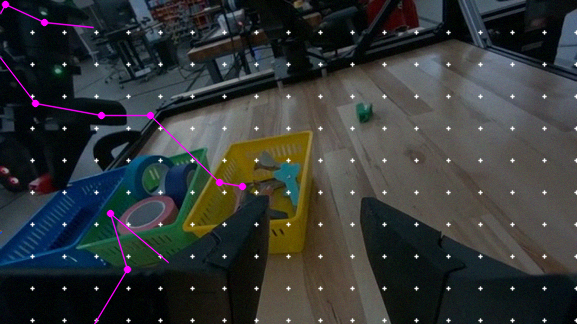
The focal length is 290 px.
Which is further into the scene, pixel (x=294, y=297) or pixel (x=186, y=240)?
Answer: pixel (x=186, y=240)
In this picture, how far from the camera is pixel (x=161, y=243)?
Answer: about 29.1 centimetres
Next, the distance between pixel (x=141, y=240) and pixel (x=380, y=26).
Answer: about 64.4 centimetres
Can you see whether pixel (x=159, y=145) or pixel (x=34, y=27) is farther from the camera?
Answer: pixel (x=159, y=145)
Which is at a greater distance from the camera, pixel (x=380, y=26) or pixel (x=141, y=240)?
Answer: pixel (x=380, y=26)
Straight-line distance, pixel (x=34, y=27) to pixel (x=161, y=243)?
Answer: about 25.4 centimetres
